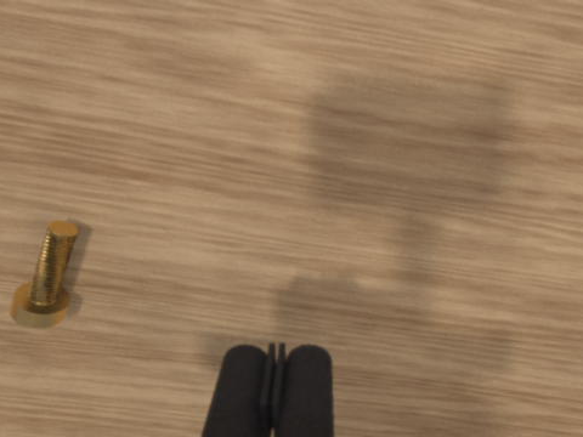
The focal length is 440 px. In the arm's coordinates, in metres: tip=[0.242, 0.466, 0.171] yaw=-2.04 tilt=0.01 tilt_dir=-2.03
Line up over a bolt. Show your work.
Bolt: at (46, 282)
Spot straight below the gripper: (293, 233)
Error right in the image ≈ -0.092 m
Error up in the image ≈ -0.014 m
Image right, in the arm's axes = (cos(yaw), sin(yaw)) = (cos(-2.04), sin(-2.04)) = (-0.452, -0.892)
Image up, in the arm's axes = (-sin(yaw), cos(yaw)) = (0.892, -0.452)
Move = error right × image right + error up × image up = -0.092 × (-0.452, -0.892) + (-0.014) × (0.892, -0.452) = (0.029, 0.088) m
Goal = tip + move = (0.242, 0.466) + (0.029, 0.088) = (0.271, 0.554) m
Distance to move = √(0.029² + 0.088²) = 0.093 m
Lined up before the move (within 0.02 m)? 0.093 ≥ 0.02, so no
